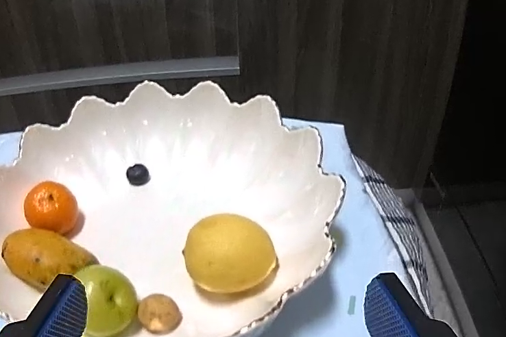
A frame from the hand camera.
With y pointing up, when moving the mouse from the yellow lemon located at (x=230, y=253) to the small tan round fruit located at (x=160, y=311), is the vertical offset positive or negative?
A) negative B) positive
A) negative
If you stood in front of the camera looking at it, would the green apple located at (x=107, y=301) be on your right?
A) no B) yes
B) yes
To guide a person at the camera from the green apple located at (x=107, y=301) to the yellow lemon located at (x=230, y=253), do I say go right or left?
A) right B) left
A) right
